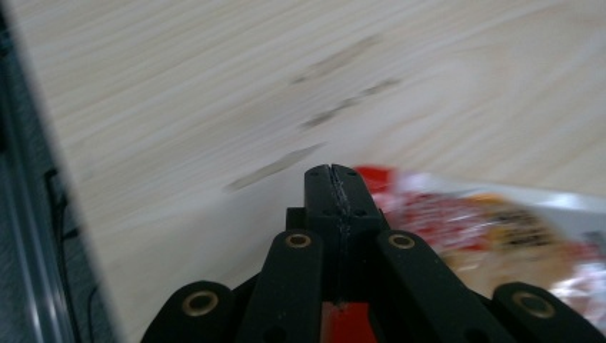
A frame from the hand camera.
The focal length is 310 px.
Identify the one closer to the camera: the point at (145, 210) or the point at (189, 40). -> The point at (145, 210).
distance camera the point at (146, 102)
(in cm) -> 16.0 cm from the camera.
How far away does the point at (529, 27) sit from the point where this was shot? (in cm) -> Approximately 16.0 cm.
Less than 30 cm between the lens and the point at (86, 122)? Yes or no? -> Yes
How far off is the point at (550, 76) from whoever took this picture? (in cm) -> 15.2 cm.
